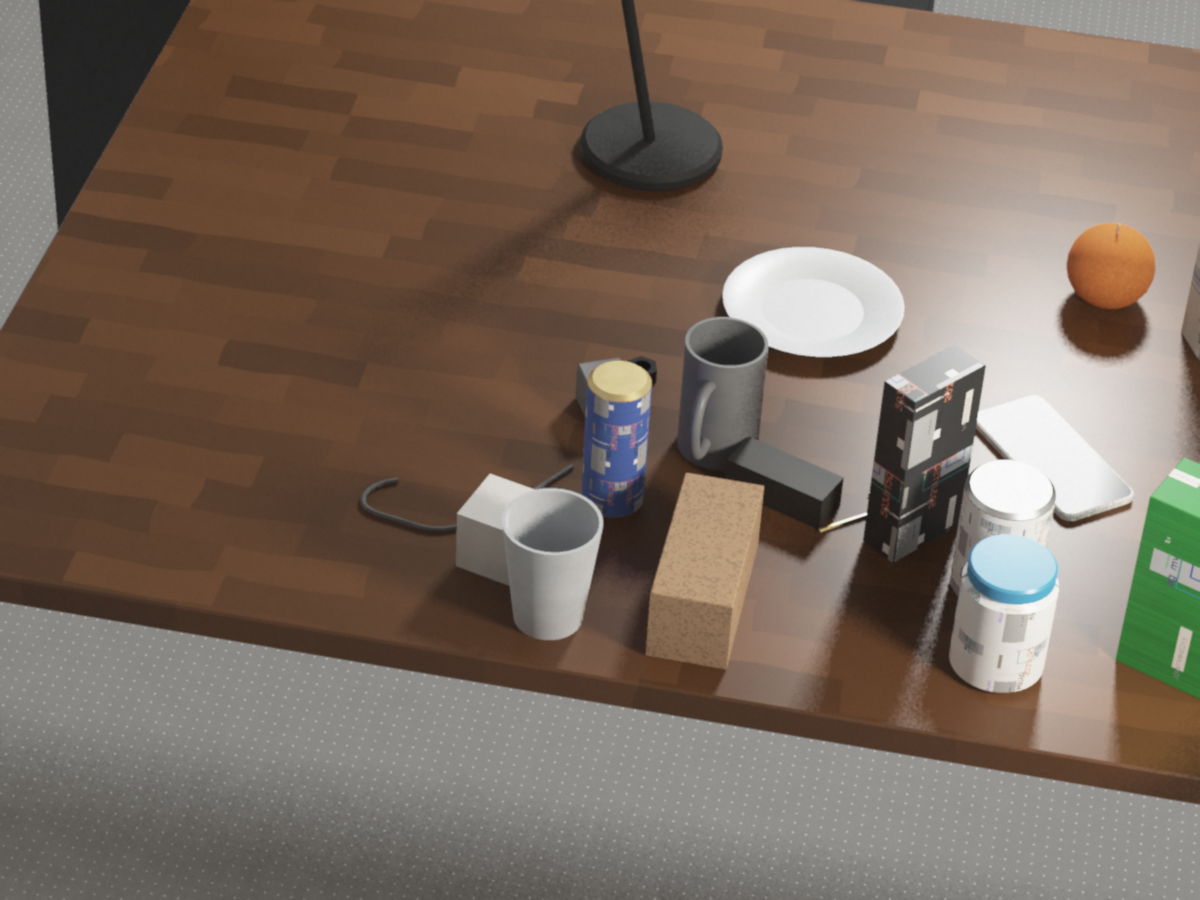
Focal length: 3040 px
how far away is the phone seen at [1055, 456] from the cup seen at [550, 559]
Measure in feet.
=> 1.7 feet
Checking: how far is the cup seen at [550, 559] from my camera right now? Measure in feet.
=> 7.8 feet
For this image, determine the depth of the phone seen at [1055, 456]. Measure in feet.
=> 8.7 feet
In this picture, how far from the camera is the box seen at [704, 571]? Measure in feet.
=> 7.9 feet
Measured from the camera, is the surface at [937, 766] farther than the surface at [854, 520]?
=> yep
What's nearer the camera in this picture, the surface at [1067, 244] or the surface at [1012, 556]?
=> the surface at [1012, 556]
